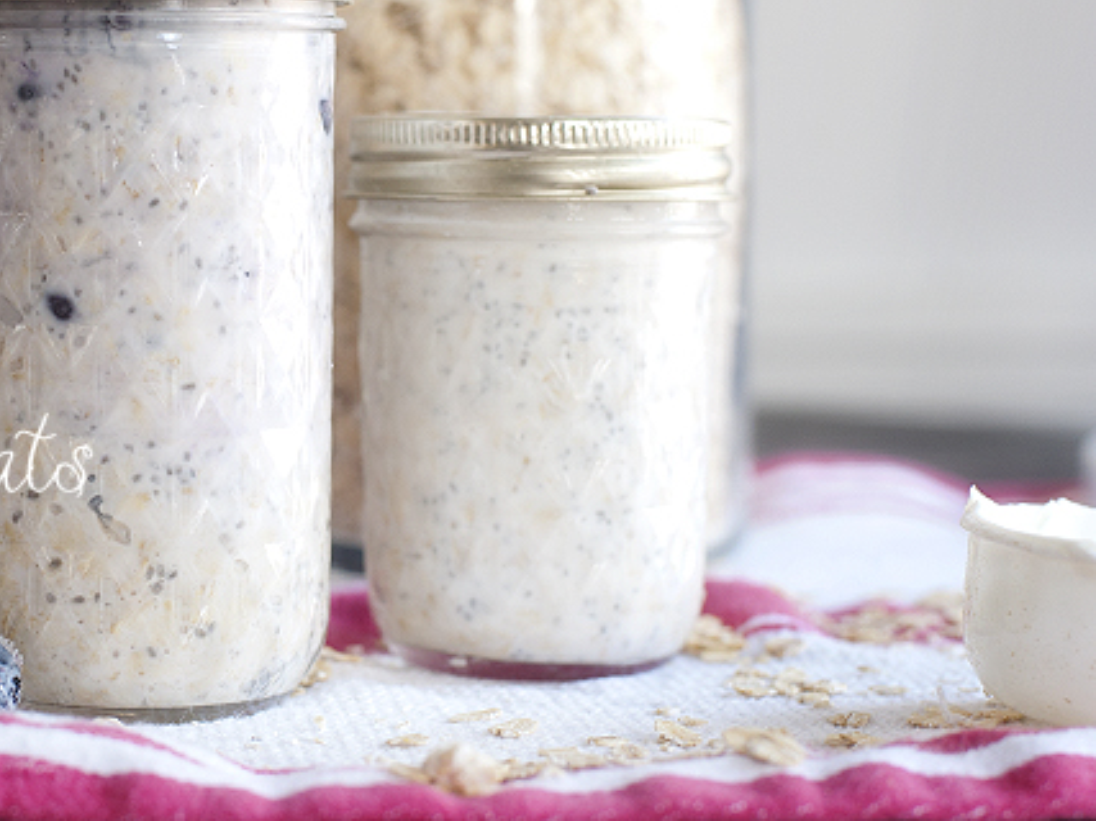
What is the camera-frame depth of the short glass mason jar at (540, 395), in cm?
65.5
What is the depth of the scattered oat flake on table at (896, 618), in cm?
70.7
